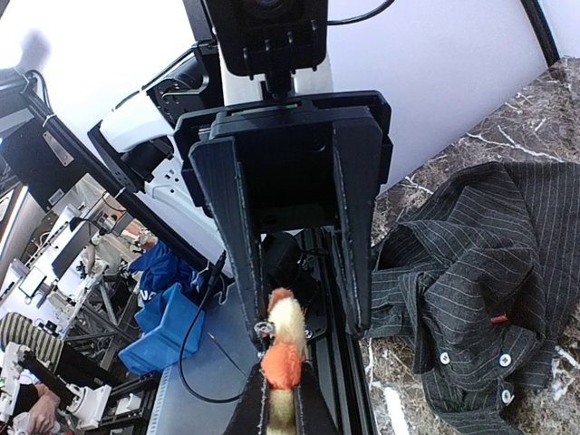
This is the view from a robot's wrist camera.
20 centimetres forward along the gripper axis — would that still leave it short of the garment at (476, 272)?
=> Nope
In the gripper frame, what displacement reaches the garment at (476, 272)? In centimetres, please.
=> 15.1 centimetres to the right, 4.0 centimetres down, 10.7 centimetres forward
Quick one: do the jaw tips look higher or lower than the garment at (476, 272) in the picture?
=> Lower
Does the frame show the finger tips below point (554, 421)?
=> Nope
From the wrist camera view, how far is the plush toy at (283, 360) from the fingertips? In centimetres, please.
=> 1.8 centimetres
